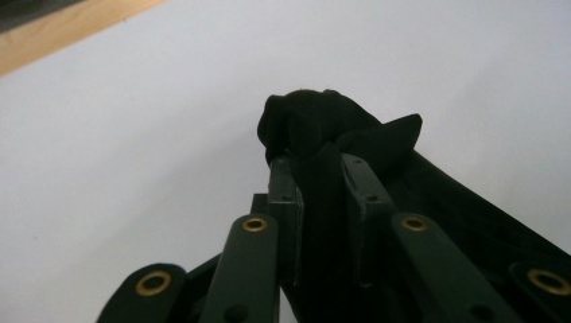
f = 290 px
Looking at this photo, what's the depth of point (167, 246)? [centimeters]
The camera is 17.8cm from point (167, 246).
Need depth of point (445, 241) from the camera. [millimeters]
Close to 64mm.
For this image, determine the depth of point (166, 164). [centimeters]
20.6cm from the camera.
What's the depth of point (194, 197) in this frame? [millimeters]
195mm from the camera.
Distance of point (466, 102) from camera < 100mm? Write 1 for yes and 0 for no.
0
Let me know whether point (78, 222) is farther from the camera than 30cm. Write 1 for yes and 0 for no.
0
